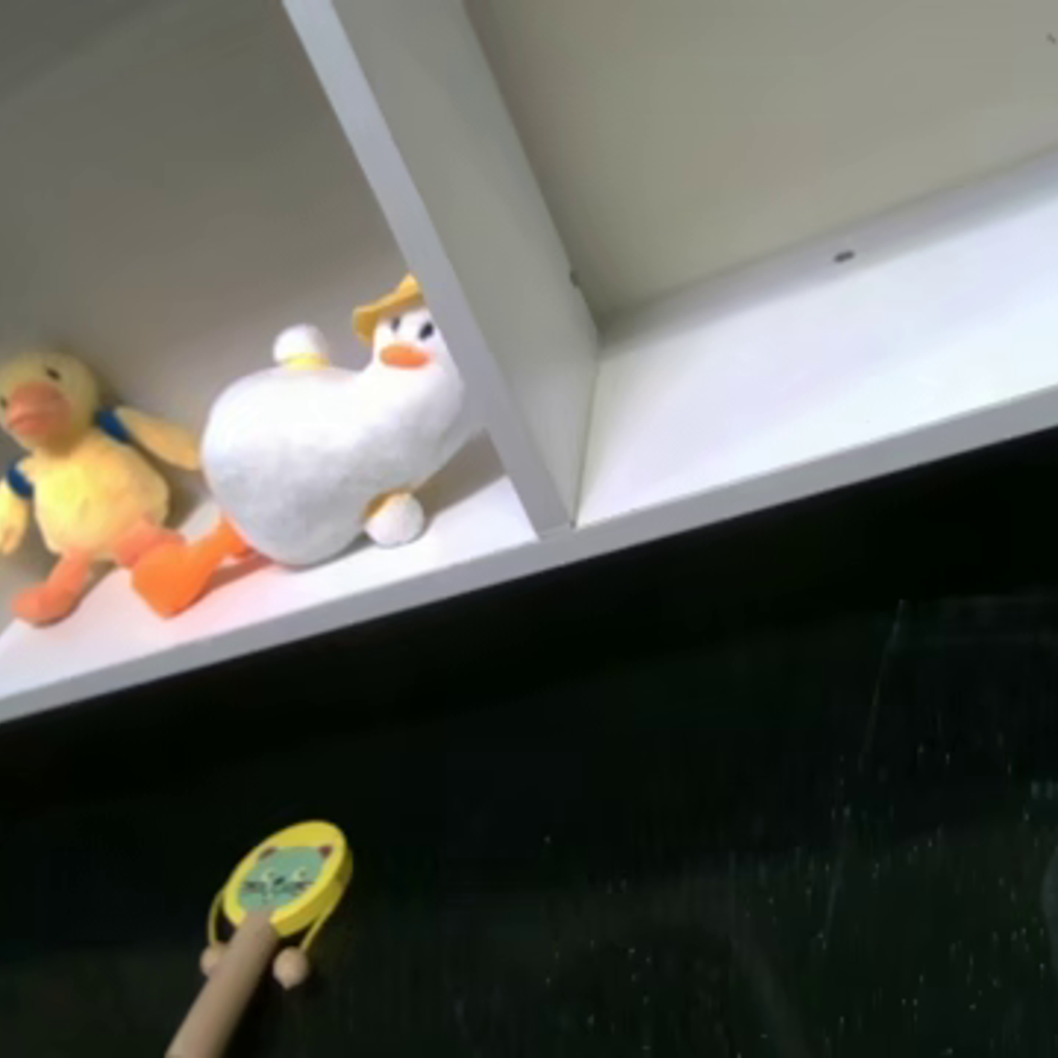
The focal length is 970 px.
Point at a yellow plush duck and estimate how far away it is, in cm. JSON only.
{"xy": [83, 480], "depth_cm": 45.7}
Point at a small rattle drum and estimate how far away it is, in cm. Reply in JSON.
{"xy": [280, 897], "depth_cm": 34.2}
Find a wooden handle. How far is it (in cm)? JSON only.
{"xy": [216, 1015], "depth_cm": 30.7}
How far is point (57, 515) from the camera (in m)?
0.459
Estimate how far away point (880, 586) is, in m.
0.358
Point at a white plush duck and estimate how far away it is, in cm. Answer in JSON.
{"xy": [333, 439], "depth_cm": 34.1}
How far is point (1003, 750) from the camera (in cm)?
27.8
